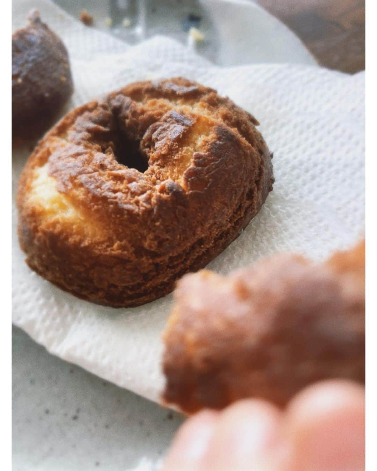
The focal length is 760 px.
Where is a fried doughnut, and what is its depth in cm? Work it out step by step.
Pixel: (141, 191)
Edge pixels: (26, 258), (256, 123)
Apparent size = sqrt((256 - 26)^2 + (258 - 123)^2) = 267 px
True size ≈ 8.4 cm
Depth = focal length * true size / apparent size = 760 * 8.4 / 267 = 23.9 cm
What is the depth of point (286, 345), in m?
0.13
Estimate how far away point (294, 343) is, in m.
0.13
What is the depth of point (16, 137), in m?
0.31
